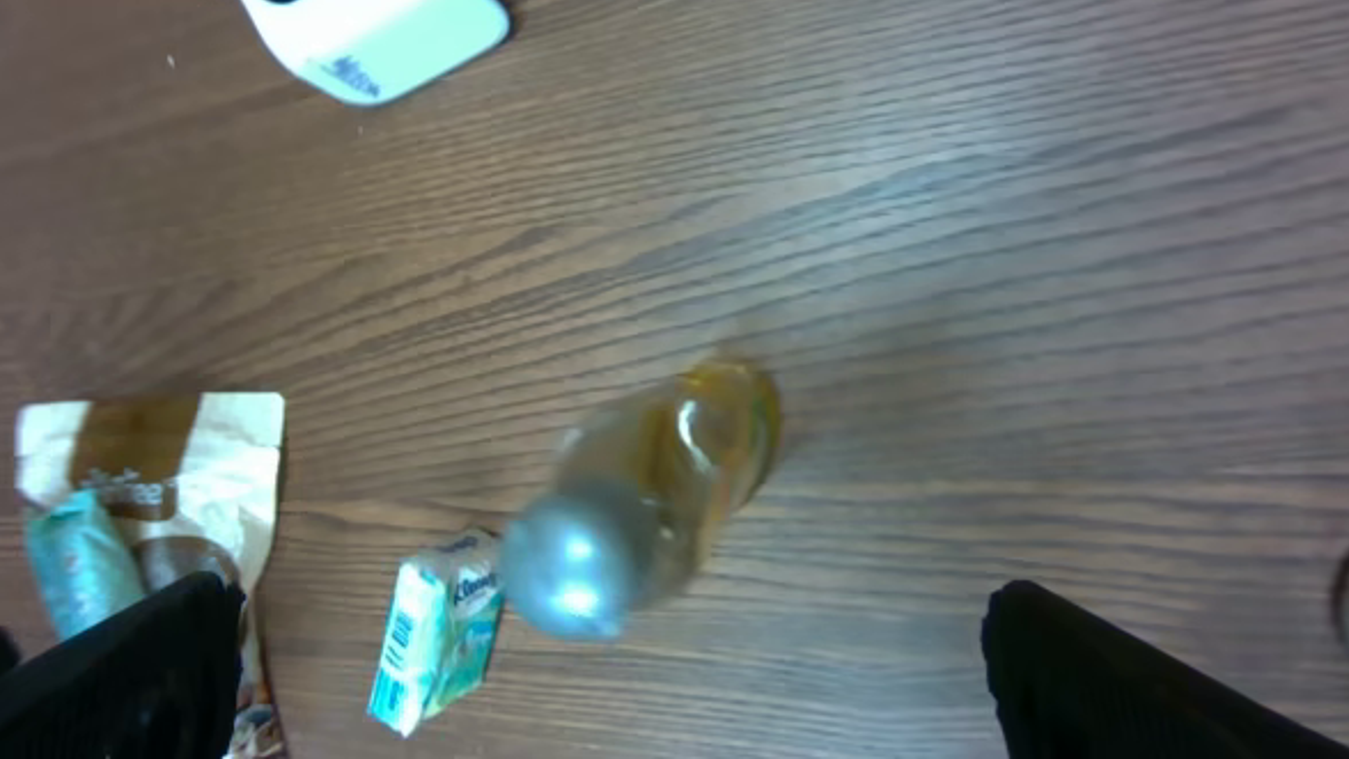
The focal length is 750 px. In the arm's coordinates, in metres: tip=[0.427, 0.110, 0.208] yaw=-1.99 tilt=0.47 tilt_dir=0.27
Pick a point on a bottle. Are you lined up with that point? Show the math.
Bottle: pixel (666, 457)
Going straight down, the gripper lands at: (798, 394)
Gap right in the image ≈ -0.021 m
Gap up in the image ≈ 0.000 m
Image right, in the arm's axes = (cos(yaw), sin(yaw)) = (cos(-1.99), sin(-1.99)) = (-0.407, -0.913)
Image up, in the arm's axes = (-sin(yaw), cos(yaw)) = (0.913, -0.407)
Move = gap right * image right + gap up * image up = -0.021 * (-0.407, -0.913) + 0.000 * (0.913, -0.407) = (0.009, 0.019) m
New position = tip + move = (0.427, 0.110) + (0.009, 0.019) = (0.436, 0.129) m
Length of the move = sqrt(0.009^2 + 0.019^2) = 0.021 m
Lined up (within 0.02 m)? 0.021 >= 0.02, so no
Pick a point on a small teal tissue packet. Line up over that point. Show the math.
Small teal tissue packet: pixel (446, 590)
Going straight down, the gripper lands at: (798, 394)
Gap right in the image ≈ -0.132 m
Gap up in the image ≈ -0.078 m
Image right, in the arm's axes = (cos(yaw), sin(yaw)) = (cos(-1.99), sin(-1.99)) = (-0.407, -0.913)
Image up, in the arm's axes = (-sin(yaw), cos(yaw)) = (0.913, -0.407)
Move = gap right * image right + gap up * image up = -0.132 * (-0.407, -0.913) + (-0.078) * (0.913, -0.407) = (-0.017, 0.152) m
New position = tip + move = (0.427, 0.110) + (-0.017, 0.152) = (0.410, 0.262) m
Length of the move = sqrt((-0.017)^2 + 0.152^2) = 0.153 m
Already lined up (within 0.02 m)? 0.153 >= 0.02, so no
